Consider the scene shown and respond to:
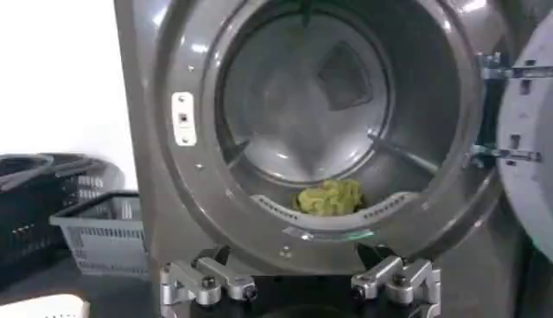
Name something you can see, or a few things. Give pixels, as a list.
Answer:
- clothes (330, 198)
- dryer (174, 199)

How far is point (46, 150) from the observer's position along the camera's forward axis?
56.5 cm
